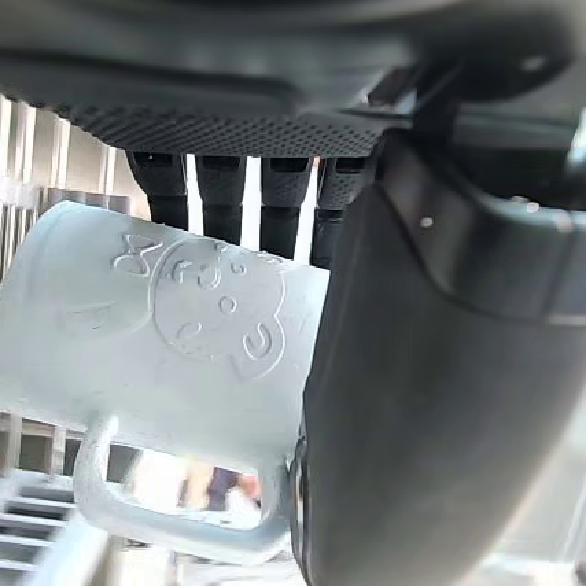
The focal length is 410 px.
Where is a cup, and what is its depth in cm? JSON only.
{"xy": [146, 335], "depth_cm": 10.6}
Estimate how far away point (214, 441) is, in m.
0.10
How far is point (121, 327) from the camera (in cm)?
10.6
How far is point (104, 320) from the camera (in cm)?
10.6
